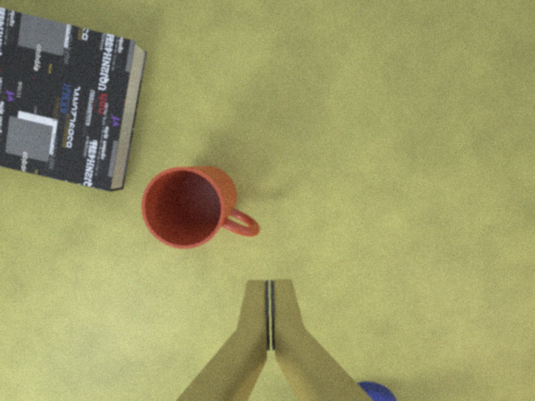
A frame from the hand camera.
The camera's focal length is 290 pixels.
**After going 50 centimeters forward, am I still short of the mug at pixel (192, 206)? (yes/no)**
No

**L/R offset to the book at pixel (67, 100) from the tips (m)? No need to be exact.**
That's 0.21 meters to the left.

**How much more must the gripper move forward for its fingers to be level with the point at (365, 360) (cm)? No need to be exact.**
18 centimeters along the approach axis.

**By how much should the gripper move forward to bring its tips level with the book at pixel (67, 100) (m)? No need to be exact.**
Looks like 0.23 meters.

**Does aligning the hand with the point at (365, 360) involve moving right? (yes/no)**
Yes

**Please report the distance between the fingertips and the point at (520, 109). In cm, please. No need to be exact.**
Something like 40 centimeters.

